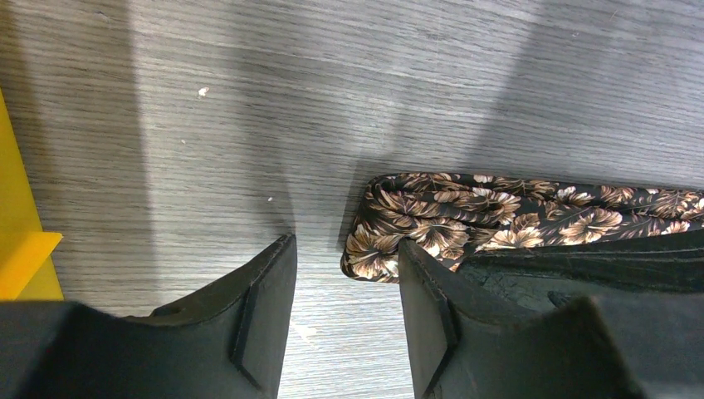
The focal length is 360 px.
Determine the left-right offset of the yellow bin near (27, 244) from the fingertips.
left: 3.7 in

